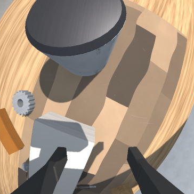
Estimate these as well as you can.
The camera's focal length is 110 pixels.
Prompt: Find: distance between gripper tips and the plug. Answer in a sentence.
Response: It's 15.4 cm.

Prompt: How far am I from the gear, measured at the fingertips? Tell me briefly.
Response: 13.4 cm, roughly.

Prompt: Between the bolt and the box seen at column 61, row 135, which lies closer to the gripper fingers? Tell me briefly.
Response: Looks like the box.

